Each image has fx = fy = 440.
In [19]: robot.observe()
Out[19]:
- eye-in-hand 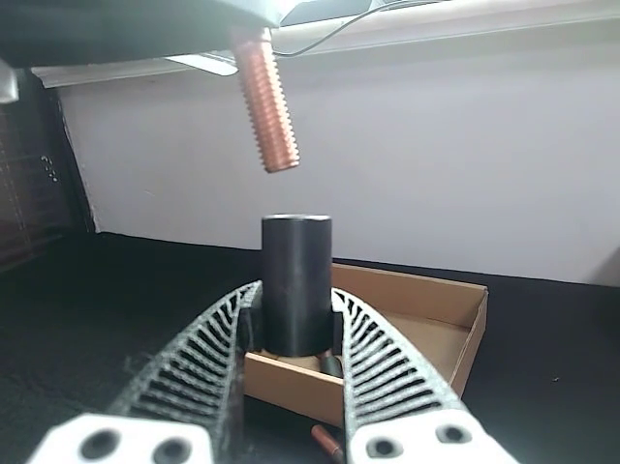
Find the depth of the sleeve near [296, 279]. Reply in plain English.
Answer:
It's 0.115 m away.
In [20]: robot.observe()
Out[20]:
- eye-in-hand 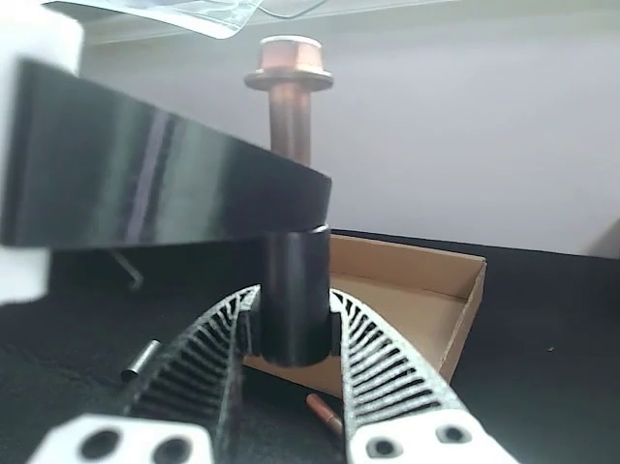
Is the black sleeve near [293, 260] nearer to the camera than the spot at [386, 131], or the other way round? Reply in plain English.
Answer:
Should be the black sleeve near [293, 260].
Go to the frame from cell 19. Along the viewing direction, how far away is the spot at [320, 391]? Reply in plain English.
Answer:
Its depth is about 0.284 m.
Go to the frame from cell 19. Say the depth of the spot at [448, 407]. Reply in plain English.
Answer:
0.084 m.
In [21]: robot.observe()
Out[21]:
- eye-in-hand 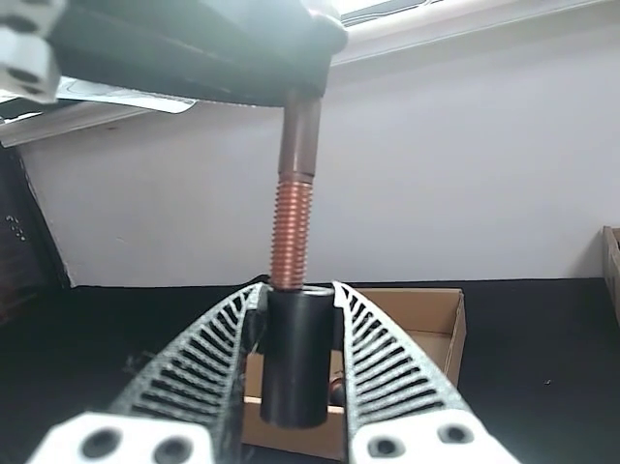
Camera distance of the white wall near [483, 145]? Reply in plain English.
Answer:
Around 0.436 m.
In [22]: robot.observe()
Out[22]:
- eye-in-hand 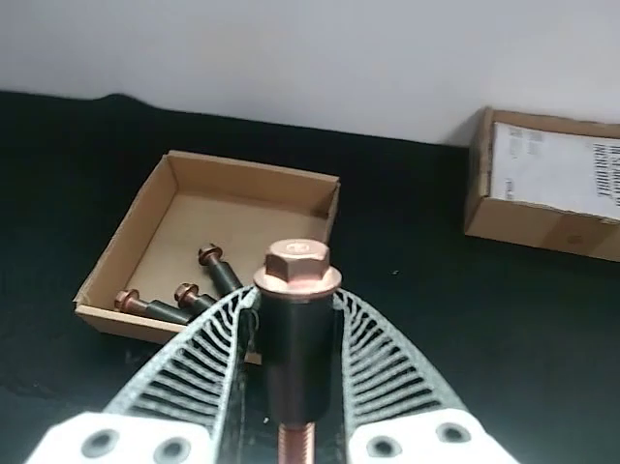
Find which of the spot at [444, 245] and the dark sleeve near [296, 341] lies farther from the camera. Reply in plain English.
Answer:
It's the spot at [444, 245].
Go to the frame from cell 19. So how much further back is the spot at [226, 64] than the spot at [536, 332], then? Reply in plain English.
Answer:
Around 0.130 m deeper.
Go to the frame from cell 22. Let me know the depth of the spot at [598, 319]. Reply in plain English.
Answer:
I'd say 0.335 m.
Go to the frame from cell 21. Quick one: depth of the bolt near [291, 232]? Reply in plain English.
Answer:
Looks like 0.122 m.
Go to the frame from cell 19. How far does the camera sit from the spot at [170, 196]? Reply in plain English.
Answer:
Maybe 0.701 m.
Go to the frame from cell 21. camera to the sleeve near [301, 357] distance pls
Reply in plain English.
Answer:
Estimated at 0.119 m.
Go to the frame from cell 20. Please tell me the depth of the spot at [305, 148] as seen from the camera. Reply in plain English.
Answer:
Depth: 0.115 m.
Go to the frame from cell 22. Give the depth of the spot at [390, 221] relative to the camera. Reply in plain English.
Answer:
0.394 m, roughly.
